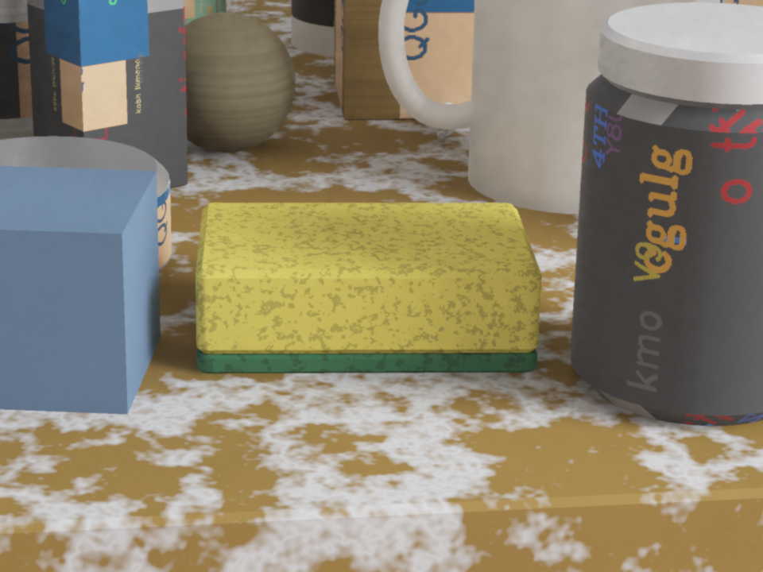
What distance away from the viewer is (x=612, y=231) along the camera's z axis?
51.8cm

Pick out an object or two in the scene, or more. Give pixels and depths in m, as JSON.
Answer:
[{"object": "sponge", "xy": [366, 288], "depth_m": 0.549}]

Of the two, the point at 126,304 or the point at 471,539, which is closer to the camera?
the point at 471,539

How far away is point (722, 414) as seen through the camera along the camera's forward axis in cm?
52.1

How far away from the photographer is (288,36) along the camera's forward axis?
0.966m

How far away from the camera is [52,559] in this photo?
47.1 cm

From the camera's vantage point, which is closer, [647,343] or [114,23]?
[647,343]

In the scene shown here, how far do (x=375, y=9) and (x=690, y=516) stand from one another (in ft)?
1.208

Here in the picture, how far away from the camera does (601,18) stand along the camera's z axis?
2.221 ft

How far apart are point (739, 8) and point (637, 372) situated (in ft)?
0.365

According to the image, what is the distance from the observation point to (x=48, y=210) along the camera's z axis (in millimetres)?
527

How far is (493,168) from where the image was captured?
2.346 feet

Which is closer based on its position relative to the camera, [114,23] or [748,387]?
[748,387]

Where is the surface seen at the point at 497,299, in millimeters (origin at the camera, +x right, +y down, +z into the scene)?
(34, 4, 552)

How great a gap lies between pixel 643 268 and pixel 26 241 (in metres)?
0.169

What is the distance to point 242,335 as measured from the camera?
0.552 meters

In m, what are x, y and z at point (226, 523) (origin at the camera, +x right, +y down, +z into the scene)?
(-0.039, 0.060, 0.474)

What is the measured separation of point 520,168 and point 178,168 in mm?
132
